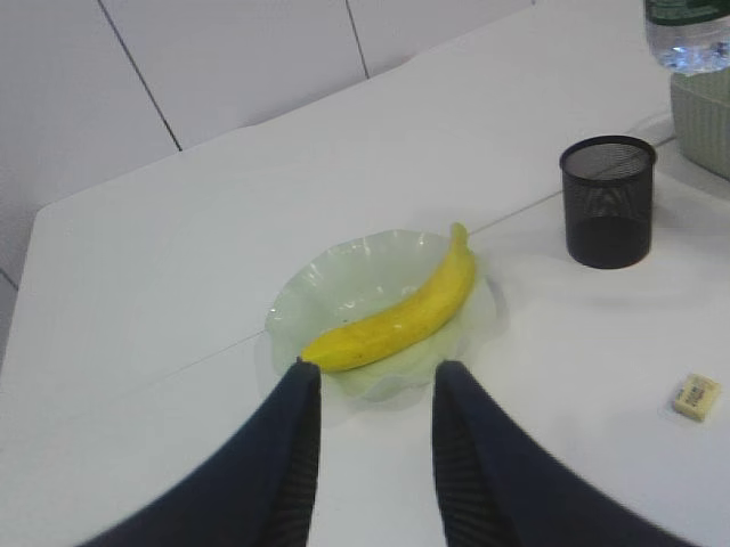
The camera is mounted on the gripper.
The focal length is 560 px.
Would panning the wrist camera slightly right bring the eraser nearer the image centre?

yes

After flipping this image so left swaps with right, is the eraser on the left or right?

left

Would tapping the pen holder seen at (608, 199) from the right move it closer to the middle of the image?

yes

